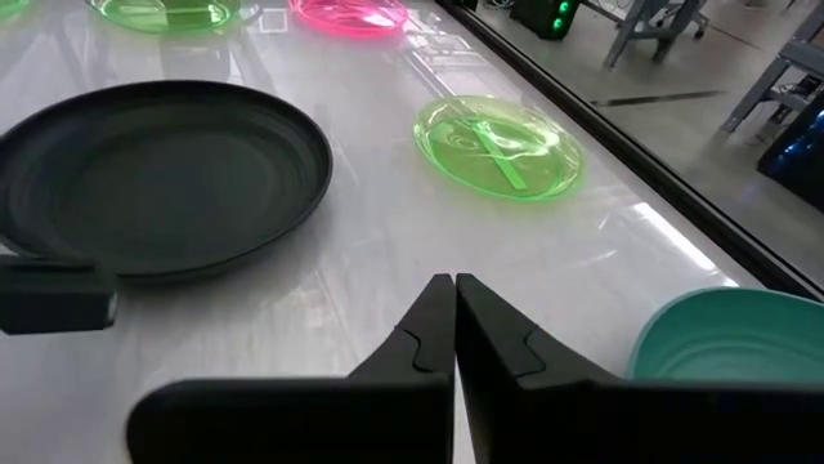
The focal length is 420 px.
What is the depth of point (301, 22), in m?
0.522
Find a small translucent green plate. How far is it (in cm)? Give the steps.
Pixel: (502, 148)
Edges: (415, 122), (584, 174)
Apparent size = √((584 − 415)² + (174 − 122)²) = 177 px
True size ≈ 16.4 cm
Distance from the camera = focal length × true size / apparent size = 420 × 16.4 / 177 = 38.9 cm
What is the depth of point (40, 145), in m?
0.263
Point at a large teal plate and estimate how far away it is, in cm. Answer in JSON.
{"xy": [730, 334], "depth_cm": 25.8}
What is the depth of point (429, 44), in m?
0.542
